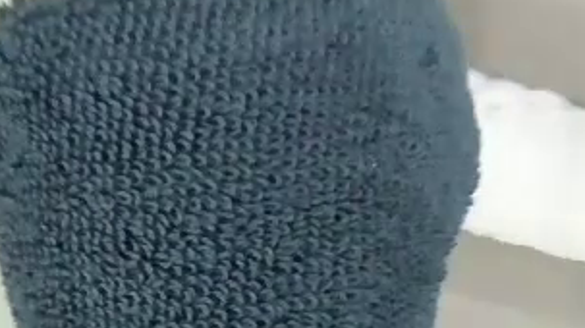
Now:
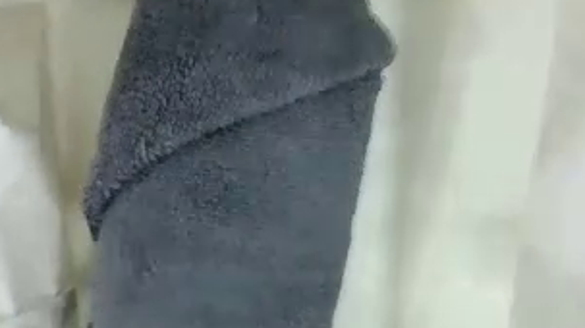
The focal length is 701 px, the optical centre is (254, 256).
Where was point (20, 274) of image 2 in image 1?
out of view
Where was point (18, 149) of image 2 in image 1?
out of view
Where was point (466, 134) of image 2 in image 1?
hidden
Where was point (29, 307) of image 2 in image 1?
out of view
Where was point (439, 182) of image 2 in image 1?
hidden
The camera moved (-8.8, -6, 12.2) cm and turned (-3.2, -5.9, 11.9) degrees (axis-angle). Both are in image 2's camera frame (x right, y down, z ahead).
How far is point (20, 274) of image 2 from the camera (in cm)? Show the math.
In image 1: out of view, so can't triangulate
Estimated depth ~ 24.7 cm
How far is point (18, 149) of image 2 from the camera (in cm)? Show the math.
In image 1: out of view, so can't triangulate
Estimated depth ~ 24.1 cm
